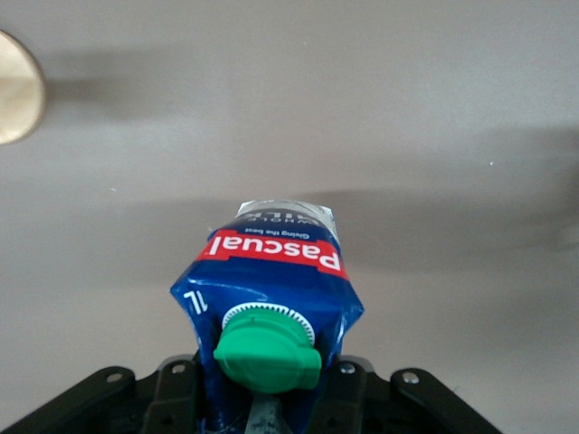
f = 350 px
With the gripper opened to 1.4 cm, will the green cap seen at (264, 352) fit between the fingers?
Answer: No.
